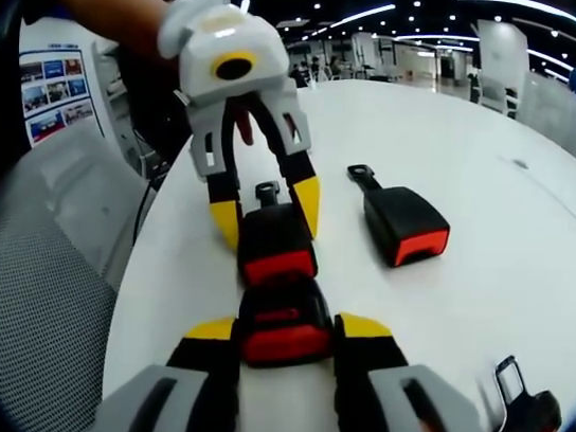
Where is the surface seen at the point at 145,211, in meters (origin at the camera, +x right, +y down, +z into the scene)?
(-0.214, -0.008, 0.289)

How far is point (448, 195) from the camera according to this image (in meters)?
0.198

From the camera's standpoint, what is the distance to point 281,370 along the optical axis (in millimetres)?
104

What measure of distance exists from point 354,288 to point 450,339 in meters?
0.076

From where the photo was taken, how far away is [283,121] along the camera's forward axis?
6.36 inches

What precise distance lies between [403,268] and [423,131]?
342 millimetres

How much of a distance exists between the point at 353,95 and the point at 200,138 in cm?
75.0

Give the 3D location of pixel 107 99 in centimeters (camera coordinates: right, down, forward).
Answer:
(-177.7, -118.2, 144.8)

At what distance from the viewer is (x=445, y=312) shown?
0.108 meters

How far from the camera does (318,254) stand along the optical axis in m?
0.169

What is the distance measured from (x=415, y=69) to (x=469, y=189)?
6.156m

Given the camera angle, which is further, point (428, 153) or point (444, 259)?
point (428, 153)

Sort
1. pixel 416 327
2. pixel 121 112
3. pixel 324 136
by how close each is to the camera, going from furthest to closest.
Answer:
1. pixel 121 112
2. pixel 324 136
3. pixel 416 327

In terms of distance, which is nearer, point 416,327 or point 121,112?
point 416,327

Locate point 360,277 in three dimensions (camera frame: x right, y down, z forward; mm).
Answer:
(50, 43, 145)

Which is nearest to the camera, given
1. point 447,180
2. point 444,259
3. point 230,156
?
point 444,259

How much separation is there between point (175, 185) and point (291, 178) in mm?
240

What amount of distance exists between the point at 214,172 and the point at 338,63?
6016 mm

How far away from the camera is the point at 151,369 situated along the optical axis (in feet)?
0.167

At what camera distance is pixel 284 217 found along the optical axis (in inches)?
6.65

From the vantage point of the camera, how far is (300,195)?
17.3 centimetres

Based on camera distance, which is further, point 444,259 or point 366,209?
point 366,209

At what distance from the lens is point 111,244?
20.9 cm
